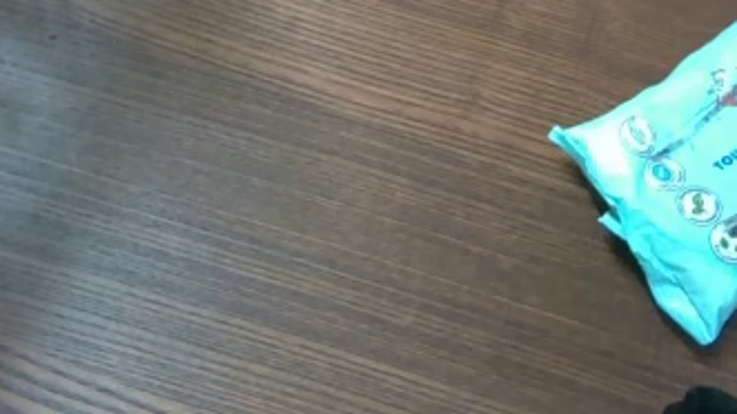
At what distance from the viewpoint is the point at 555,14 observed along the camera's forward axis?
0.292 m

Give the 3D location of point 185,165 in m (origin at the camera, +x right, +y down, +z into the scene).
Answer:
(-0.068, -0.015, 0.266)

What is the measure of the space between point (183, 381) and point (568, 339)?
134mm

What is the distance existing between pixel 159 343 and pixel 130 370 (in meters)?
0.013

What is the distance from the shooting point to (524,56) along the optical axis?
0.286 m

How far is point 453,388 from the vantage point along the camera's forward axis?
25.2 centimetres

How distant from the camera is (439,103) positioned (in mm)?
279

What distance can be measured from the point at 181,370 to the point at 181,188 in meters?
0.065

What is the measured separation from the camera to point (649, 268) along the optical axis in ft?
0.819

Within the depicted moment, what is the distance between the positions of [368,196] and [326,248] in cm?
2.5

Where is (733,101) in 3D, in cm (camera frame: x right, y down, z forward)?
(12.5, -3.7, 25.2)

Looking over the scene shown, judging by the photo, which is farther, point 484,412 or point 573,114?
point 573,114

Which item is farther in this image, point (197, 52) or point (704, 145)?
point (197, 52)

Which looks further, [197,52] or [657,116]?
[197,52]

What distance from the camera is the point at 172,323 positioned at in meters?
0.251

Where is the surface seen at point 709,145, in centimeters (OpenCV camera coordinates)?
(11.4, -2.1, 24.8)

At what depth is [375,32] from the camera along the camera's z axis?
28.5 cm

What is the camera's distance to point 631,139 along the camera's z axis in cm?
25.0

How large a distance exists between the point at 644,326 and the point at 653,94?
0.081m

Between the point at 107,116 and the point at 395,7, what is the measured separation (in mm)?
121

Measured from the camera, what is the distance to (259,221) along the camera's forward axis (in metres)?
0.263
